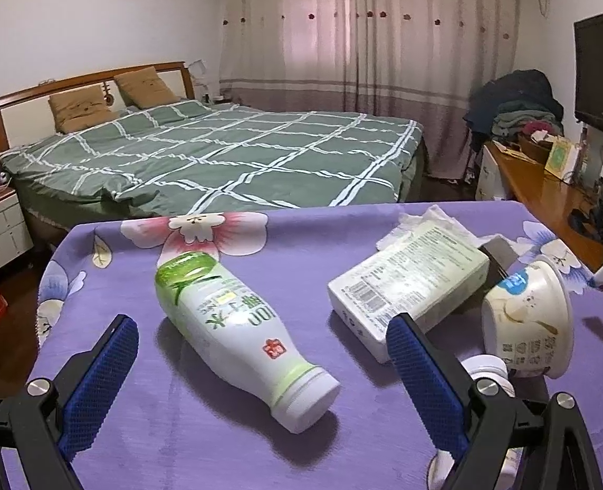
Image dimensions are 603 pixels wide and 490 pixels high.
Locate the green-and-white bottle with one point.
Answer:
(240, 339)

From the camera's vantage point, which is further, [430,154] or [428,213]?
[430,154]

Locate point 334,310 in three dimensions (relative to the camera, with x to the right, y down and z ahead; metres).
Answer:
(0.028, 0.055, 0.268)

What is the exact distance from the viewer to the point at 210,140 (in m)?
1.530

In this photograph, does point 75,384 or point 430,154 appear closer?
point 75,384

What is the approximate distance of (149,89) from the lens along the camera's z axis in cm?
206.8

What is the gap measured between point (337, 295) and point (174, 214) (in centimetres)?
71.0

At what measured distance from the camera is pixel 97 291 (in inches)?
10.45

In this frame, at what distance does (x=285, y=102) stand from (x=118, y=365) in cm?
321.9

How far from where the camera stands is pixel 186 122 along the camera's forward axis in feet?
6.504

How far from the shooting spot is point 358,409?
18.7cm

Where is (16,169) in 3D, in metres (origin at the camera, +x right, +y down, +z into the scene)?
(-1.505, -0.396, 1.203)

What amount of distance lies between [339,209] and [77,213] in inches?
42.82

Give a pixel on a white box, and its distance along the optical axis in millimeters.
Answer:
(408, 290), 228 millimeters

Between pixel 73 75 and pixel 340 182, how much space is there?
2.068 m

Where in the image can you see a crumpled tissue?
(431, 214)

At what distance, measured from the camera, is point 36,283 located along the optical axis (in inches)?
51.70

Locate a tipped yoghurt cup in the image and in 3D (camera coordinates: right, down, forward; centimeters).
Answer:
(530,322), at (14.7, 4.9, 16.4)

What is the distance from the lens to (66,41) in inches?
57.75

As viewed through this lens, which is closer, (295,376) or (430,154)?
(295,376)

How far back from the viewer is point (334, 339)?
241mm
